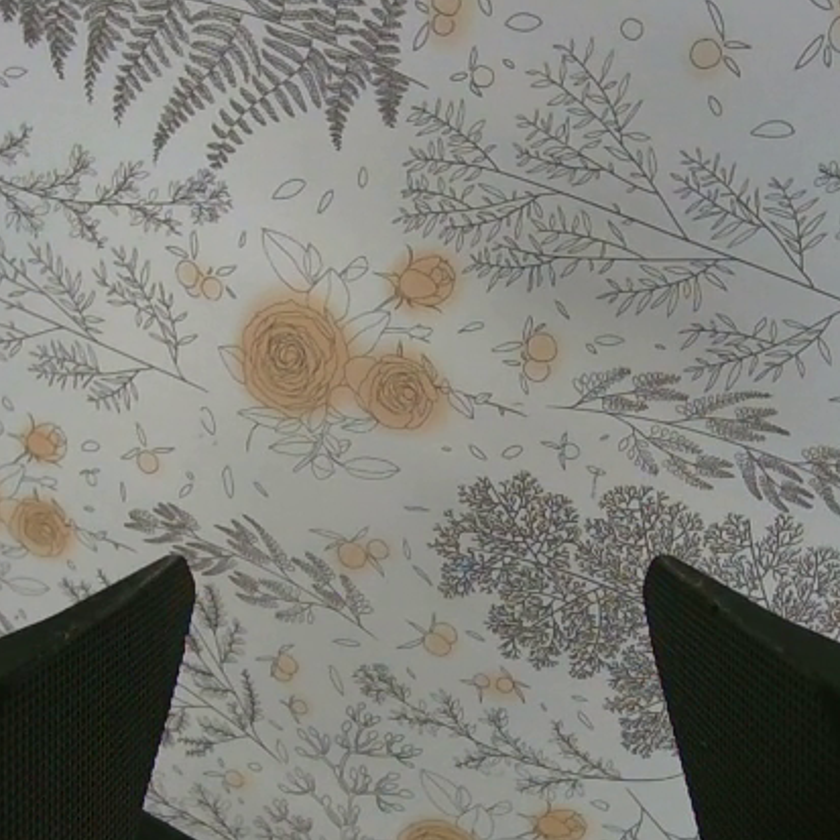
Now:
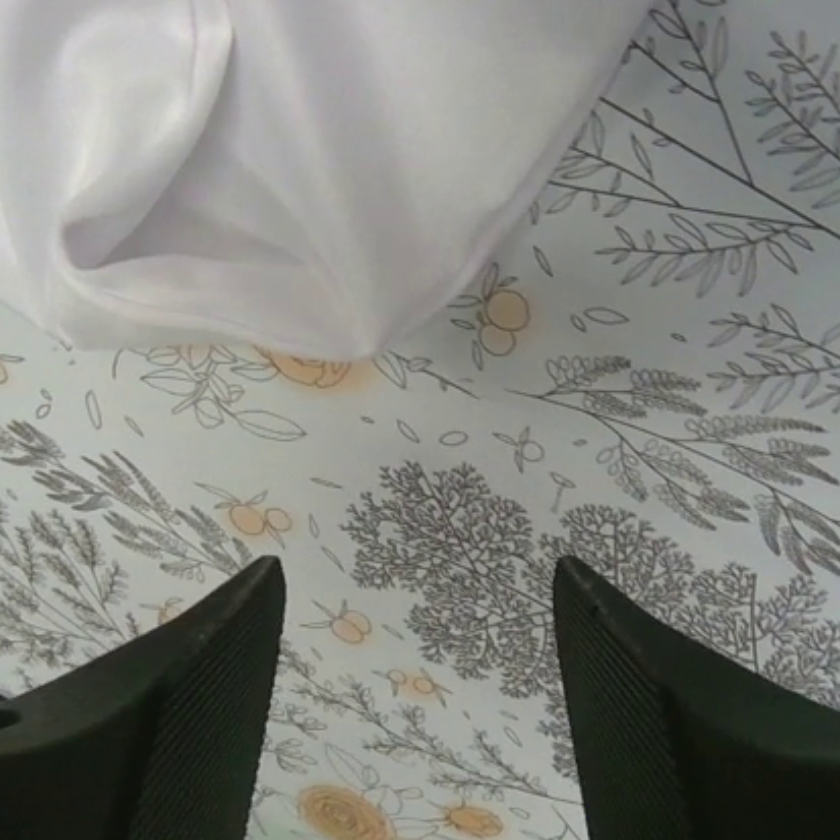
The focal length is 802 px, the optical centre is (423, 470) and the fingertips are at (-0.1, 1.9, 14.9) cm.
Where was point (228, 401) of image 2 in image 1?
[338, 454]
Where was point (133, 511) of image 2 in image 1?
[255, 567]
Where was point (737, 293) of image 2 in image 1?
[692, 310]
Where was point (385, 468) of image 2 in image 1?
[462, 487]
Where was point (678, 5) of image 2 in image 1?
[623, 143]
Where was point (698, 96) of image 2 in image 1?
[644, 192]
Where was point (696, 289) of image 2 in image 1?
[665, 312]
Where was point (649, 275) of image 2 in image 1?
[633, 307]
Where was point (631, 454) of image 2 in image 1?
[642, 439]
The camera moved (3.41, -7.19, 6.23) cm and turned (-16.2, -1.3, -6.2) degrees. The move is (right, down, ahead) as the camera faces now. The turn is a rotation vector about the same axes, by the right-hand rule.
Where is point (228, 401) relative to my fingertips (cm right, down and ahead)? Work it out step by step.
Same point in image 1: (338, 454)
Lens distortion: small
Without the rotation = (338, 454) rotated by (16.2, 1.3, 6.2) degrees = (368, 212)
Disparity in y = 212 - 401 = -189 px
Pixels from centre = 212 - 470 = -258 px
Depth = (focal length * move down - pixels from centre * move ahead) / disparity = (802 * (-7.19) - (-258) * 6.23) / (-189) = (-5766.38 - (-1607.34)) / (-189) = -4159.04 / (-189) = 22.0 cm
Right of the camera = (x - centre x) * depth / focal length = (228 - 423) * 22.0 / 802 = -5.3 cm
Down from the camera = (y - centre y) * depth / focal length = (401 - 470) * 22.0 / 802 = -1.9 cm
From the fingertips = (right, down, depth) - fingertips = (-5.3, -1.9, 22.0) - (-0.1, 1.9, 14.9) = (-5.2, -3.8, 7.1) cm
Between the fingers? no
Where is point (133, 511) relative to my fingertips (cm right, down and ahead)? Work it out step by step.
Same point in image 1: (255, 567)
Lens distortion: small
Without the rotation = (255, 567) rotated by (16.2, 1.3, 6.2) degrees = (275, 321)
Disparity in y = 321 - 511 = -190 px
Pixels from centre = 321 - 470 = -149 px
Depth = (focal length * move down - pixels from centre * move ahead) / disparity = (802 * (-7.19) - (-149) * 6.23) / (-190) = (-5766.38 - (-928.27)) / (-190) = -4838.11 / (-190) = 25.5 cm
Right of the camera = (x - centre x) * depth / focal length = (133 - 423) * 25.5 / 802 = -9.2 cm
Down from the camera = (y - centre y) * depth / focal length = (511 - 470) * 25.5 / 802 = 1.3 cm
From the fingertips = (right, down, depth) - fingertips = (-9.2, 1.3, 25.5) - (-0.1, 1.9, 14.9) = (-9.1, -0.6, 10.6) cm
Between the fingers? no
